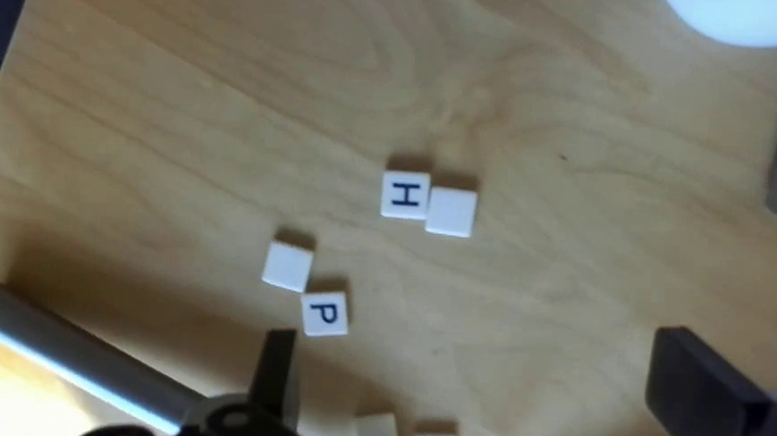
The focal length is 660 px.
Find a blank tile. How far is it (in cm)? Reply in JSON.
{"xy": [377, 434], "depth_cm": 29.3}
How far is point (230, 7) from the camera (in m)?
0.256
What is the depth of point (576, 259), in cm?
26.8
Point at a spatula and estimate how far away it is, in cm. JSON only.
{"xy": [81, 357], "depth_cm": 27.3}
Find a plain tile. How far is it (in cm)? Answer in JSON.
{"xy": [450, 212], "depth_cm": 26.6}
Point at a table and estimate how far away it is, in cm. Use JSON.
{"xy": [583, 239], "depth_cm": 26.6}
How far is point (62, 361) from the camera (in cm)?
27.3
